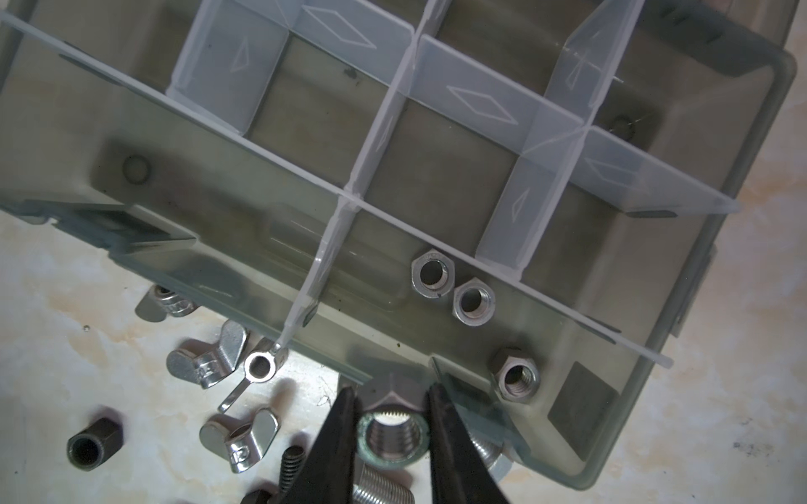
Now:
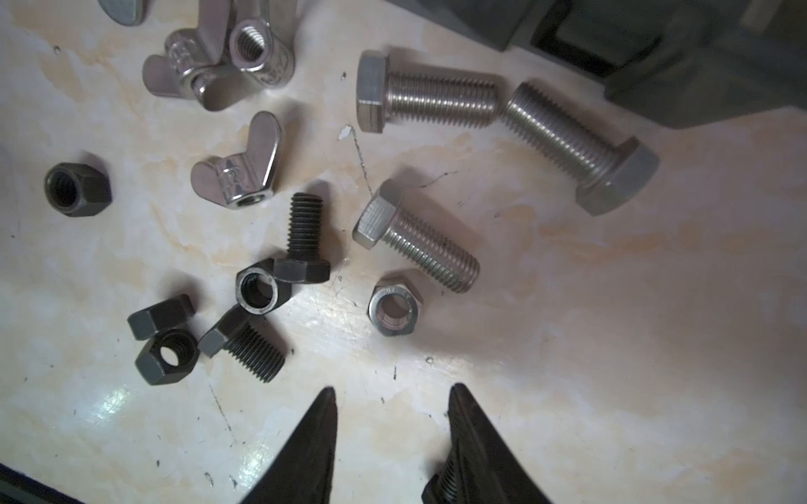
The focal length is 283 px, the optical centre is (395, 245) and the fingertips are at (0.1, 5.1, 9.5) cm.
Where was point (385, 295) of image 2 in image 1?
out of view
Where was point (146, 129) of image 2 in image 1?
[162, 391]
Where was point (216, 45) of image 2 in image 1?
[232, 360]
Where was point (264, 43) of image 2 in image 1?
[269, 367]
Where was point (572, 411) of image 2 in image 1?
out of view
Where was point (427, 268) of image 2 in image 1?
out of view
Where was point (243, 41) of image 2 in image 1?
[255, 367]
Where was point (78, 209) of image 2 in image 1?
[97, 464]
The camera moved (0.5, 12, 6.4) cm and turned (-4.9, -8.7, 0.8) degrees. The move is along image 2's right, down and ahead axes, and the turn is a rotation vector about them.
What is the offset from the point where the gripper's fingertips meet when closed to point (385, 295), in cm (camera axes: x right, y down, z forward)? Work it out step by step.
Same point in image 1: out of view, so can't triangulate
Estimated depth ~ 11.9 cm
Right of the camera = (x - centre x) * depth / focal length = (385 - 395) * 11.9 / 283 = -0.4 cm
Down from the camera = (y - centre y) * depth / focal length = (295 - 245) * 11.9 / 283 = 2.1 cm
Offset = (right, down, depth) - fingertips = (-0.4, 2.1, 11.9) - (0.1, 5.1, 9.5) = (-0.5, -3.0, 2.4) cm
Would closing now pinch that exact spot? no
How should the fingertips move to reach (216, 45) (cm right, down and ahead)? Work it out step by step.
Same point in image 1: (232, 360)
Lens distortion: small, but non-square pixels can throw off triangulation
Estimated depth ~ 11.0 cm
Right of the camera ~ -7.0 cm
Down from the camera ~ -7.3 cm
Offset = (right, down, depth) - fingertips = (-7.0, -7.3, 11.0) - (0.1, 5.1, 9.5) = (-7.1, -12.4, 1.5) cm
Would closing now pinch that exact spot? no
